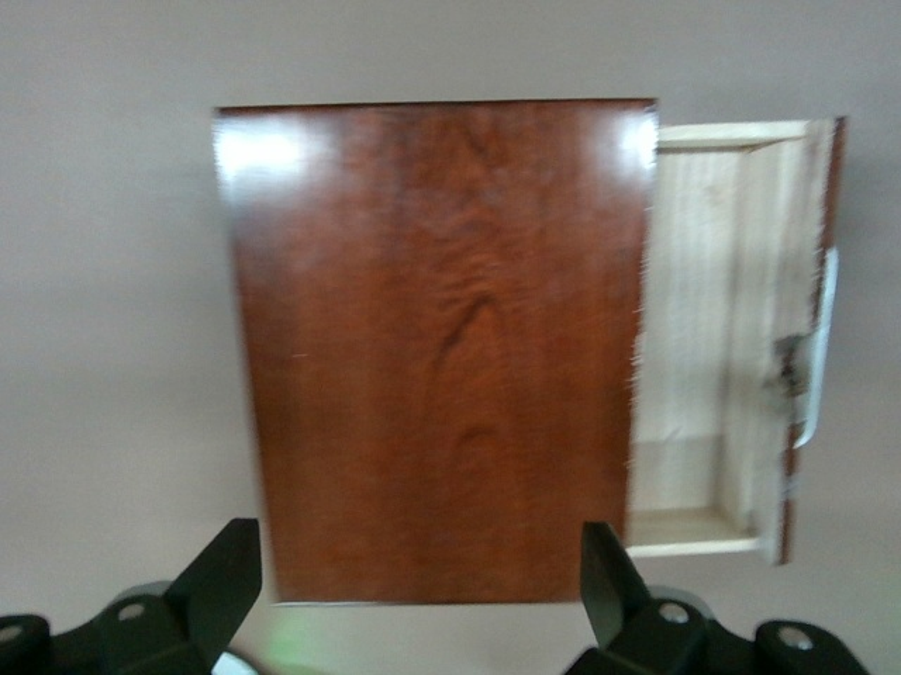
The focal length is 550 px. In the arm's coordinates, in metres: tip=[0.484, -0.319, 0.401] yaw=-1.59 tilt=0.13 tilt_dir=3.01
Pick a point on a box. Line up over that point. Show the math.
Box: at (444, 353)
Going straight down, the gripper lands at: (442, 373)
Offset right in the picture ≈ 0.002 m
Offset up in the picture ≈ 0.013 m
Picture right, in the arm's axes = (cos(yaw), sin(yaw)) = (cos(-1.59), sin(-1.59)) = (-0.019, -1.000)
Picture up, in the arm's axes = (-sin(yaw), cos(yaw)) = (1.000, -0.019)
Move = offset right · picture right + offset up · picture up = 0.002 · (-0.019, -1.000) + 0.013 · (1.000, -0.019) = (0.013, -0.002) m
Target = tip + move = (0.484, -0.319) + (0.013, -0.002) = (0.497, -0.321) m
Distance to move = √(0.013² + (-0.002)²) = 0.013 m
Already lined up (within 0.02 m)? 0.013 < 0.02, so yes
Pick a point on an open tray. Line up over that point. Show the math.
Open tray: at (704, 324)
Going straight down, the gripper lands at: (442, 373)
Offset right in the picture ≈ 0.207 m
Offset up in the picture ≈ 0.012 m
Picture right, in the arm's axes = (cos(yaw), sin(yaw)) = (cos(-1.59), sin(-1.59)) = (-0.019, -1.000)
Picture up, in the arm's axes = (-sin(yaw), cos(yaw)) = (1.000, -0.019)
Move = offset right · picture right + offset up · picture up = 0.207 · (-0.019, -1.000) + 0.012 · (1.000, -0.019) = (0.008, -0.207) m
Target = tip + move = (0.484, -0.319) + (0.008, -0.207) = (0.492, -0.526) m
Distance to move = √(0.008² + (-0.207)²) = 0.207 m
Already lined up (within 0.02 m)? 0.207 ≥ 0.02, so no
